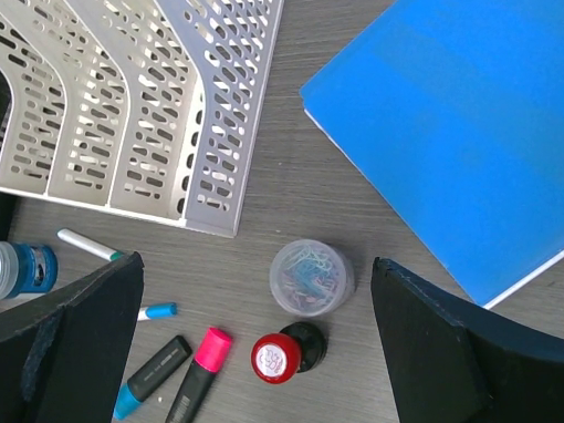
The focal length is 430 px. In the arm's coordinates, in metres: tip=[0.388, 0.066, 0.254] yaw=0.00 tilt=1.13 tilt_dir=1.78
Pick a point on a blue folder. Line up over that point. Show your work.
Blue folder: pixel (470, 103)
Going straight down, the gripper lands at: (371, 289)
Offset right in the picture ≈ 0.087 m
Offset up in the picture ≈ 0.145 m
Picture right, in the arm's axes = (cos(yaw), sin(yaw)) = (cos(0.00), sin(0.00)) = (1.000, 0.000)
Picture up, in the arm's axes = (-sin(yaw), cos(yaw)) = (0.000, 1.000)
Move = offset right × picture right + offset up × picture up = 0.087 × (1.000, 0.000) + 0.145 × (0.000, 1.000) = (0.087, 0.145) m
New position = tip + move = (0.388, 0.066) + (0.087, 0.145) = (0.475, 0.211) m
Distance to move = √(0.087² + 0.145²) = 0.169 m
Lined up already (within 0.02 m)? 0.169 ≥ 0.02, so no
